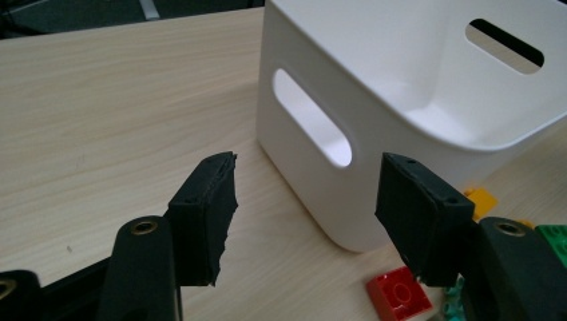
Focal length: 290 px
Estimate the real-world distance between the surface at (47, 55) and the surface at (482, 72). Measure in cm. ~49.2 centimeters
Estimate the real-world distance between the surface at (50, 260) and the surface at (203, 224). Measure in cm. ~20.5 centimeters
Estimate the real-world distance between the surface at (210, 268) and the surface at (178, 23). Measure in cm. ~42.8 centimeters
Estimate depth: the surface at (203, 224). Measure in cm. ~7.1 centimeters
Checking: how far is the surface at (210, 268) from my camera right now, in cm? ~7.5 centimeters
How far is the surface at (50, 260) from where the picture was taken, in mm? ~204 millimeters
